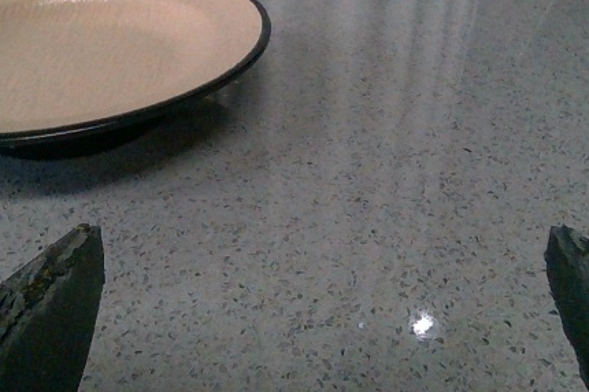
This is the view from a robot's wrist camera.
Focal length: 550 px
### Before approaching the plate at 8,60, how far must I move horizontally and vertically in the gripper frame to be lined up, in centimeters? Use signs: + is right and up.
-16.3, -6.2

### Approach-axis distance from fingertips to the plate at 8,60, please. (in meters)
0.219

